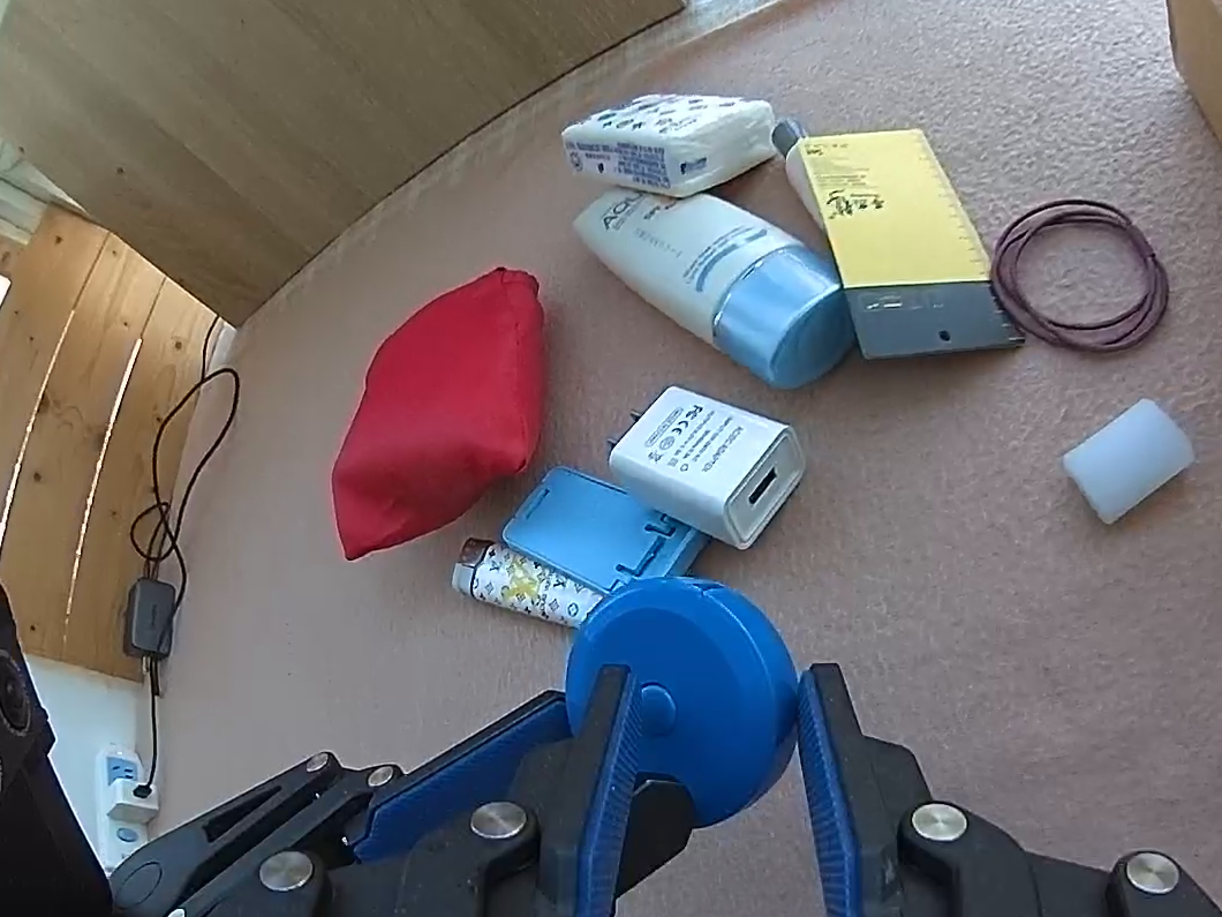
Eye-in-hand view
Starting at the camera, which would the arm touch after the longer straight move, the blue disc or the white AC adapter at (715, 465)? Answer: the white AC adapter
A list of the two items meant to run from left to right was accidentally written right to left. Which item heads that mistaken list, the red pouch or the white AC adapter? Answer: the white AC adapter
To widen the gap between the white AC adapter and the red pouch by moving only the red pouch, should it be shoved left or right in the image? Answer: left
